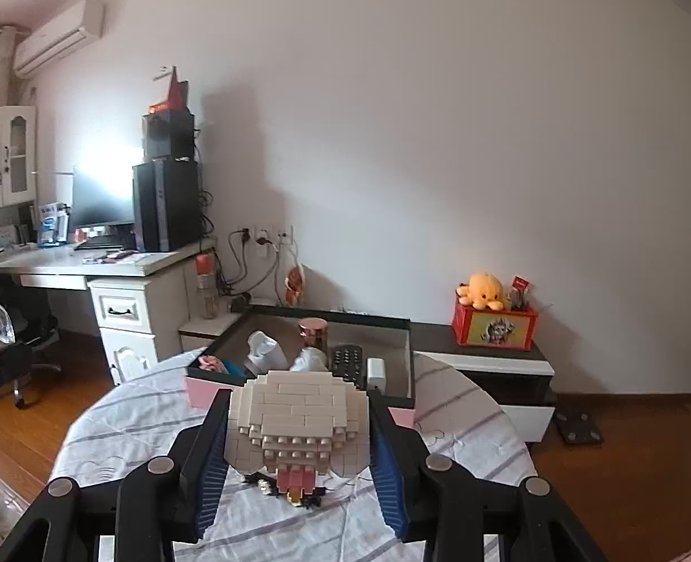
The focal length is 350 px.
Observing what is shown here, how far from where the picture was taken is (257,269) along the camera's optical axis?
5.043 ft

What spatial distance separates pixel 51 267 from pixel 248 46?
1322mm

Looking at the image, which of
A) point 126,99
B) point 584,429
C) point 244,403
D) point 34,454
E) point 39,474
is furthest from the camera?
point 126,99

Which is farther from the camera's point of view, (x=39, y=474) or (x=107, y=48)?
(x=107, y=48)

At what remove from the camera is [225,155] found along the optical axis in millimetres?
1436

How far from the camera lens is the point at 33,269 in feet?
3.59

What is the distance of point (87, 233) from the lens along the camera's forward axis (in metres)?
1.58

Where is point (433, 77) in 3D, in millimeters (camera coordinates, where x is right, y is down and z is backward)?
(393, -855, -1255)

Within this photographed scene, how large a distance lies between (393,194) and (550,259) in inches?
30.08

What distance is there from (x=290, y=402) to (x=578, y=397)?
1972 mm

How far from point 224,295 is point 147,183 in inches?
24.51

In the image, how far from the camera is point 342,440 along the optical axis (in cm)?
8.9

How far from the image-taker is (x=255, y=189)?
1463 mm

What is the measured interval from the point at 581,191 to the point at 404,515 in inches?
66.11

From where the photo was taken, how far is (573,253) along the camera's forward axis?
1.35 meters

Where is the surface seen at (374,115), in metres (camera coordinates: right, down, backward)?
(0.139, -0.686, -1.329)

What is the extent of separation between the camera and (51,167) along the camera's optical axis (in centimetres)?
155.6

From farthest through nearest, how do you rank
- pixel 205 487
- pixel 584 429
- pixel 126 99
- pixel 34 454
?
pixel 126 99, pixel 584 429, pixel 34 454, pixel 205 487

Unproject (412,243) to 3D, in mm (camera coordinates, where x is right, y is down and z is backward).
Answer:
(281, -159, -1442)

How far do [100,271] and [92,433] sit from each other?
0.98 meters

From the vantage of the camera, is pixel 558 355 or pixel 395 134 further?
pixel 558 355

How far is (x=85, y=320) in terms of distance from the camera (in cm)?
180.9

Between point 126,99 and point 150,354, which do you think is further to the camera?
point 126,99
